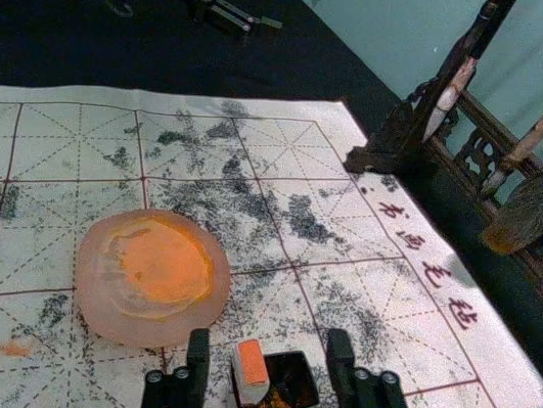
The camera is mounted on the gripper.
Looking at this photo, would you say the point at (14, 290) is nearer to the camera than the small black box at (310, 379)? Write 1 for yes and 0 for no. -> 0
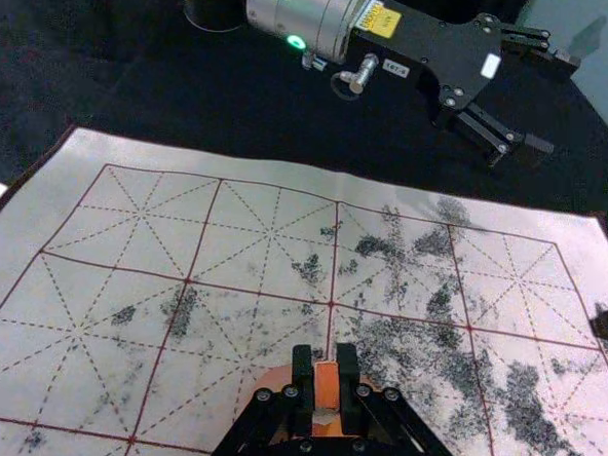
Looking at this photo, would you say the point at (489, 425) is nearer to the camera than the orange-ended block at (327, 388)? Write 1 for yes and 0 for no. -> 0
